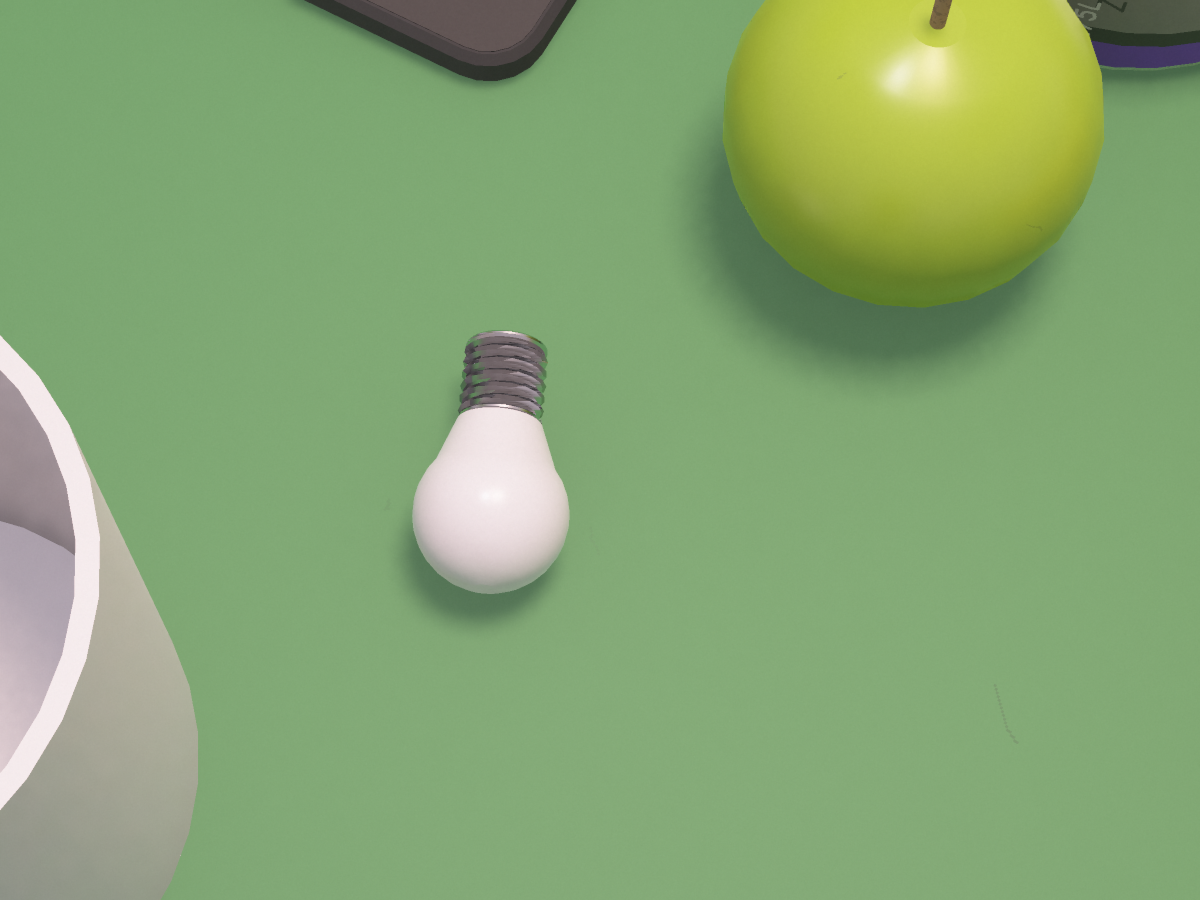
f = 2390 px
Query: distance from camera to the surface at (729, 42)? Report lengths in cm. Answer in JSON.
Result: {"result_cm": 42.9}
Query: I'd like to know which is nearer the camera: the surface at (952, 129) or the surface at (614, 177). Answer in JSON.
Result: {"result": "surface at (952, 129)"}
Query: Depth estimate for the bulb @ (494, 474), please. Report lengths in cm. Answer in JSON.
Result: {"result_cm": 37.0}
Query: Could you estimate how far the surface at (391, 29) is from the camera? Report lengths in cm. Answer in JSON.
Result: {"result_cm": 42.2}
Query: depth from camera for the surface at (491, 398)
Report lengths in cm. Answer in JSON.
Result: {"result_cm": 38.1}
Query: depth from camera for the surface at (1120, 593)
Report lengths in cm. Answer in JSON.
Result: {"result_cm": 39.0}
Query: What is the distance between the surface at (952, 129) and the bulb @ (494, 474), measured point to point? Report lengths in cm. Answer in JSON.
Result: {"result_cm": 8.8}
